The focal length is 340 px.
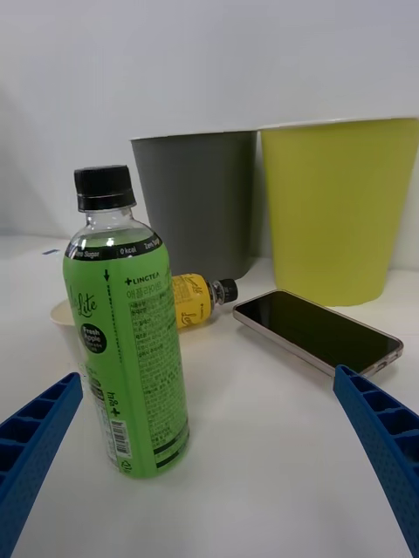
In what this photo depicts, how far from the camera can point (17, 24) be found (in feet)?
2.358

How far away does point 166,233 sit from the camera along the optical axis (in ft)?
1.739

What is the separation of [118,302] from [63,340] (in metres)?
0.285

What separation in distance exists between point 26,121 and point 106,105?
0.851 ft

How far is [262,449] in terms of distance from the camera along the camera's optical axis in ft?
0.846

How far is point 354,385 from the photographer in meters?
0.132

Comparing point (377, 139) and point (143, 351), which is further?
point (377, 139)

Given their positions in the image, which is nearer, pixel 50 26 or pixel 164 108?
pixel 164 108

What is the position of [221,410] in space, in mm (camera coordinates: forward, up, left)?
(299, -115, -11)

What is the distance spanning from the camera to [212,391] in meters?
0.323

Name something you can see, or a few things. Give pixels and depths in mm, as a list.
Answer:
- green bottle (131, 350): 199 mm
- gray bin (195, 201): 491 mm

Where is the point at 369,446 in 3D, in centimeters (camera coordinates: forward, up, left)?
(11.4, -5.6, -5.4)

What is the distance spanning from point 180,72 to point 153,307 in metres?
0.556

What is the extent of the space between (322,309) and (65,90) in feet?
2.344

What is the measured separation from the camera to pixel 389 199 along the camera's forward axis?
41.0cm

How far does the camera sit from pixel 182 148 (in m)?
0.452

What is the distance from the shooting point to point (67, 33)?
2.204ft

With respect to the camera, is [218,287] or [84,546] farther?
[218,287]
